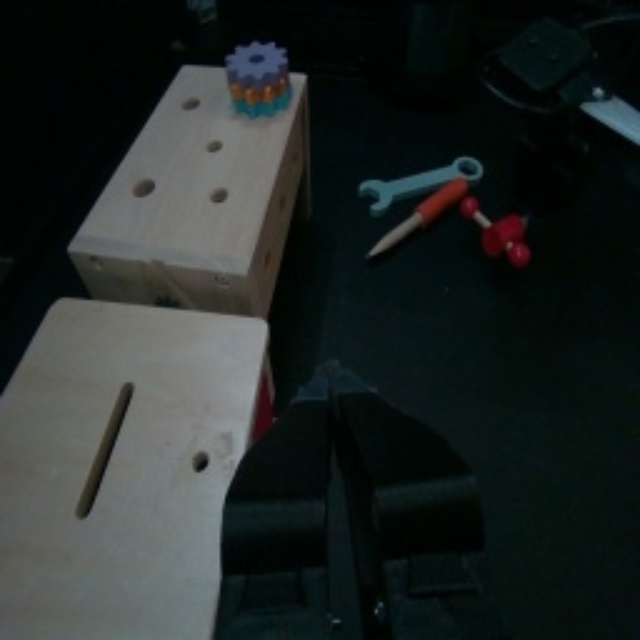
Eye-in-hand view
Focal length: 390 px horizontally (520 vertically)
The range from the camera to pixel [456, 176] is 0.436m.
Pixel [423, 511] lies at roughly 0.064m from the camera.
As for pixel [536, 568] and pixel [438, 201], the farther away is pixel [438, 201].
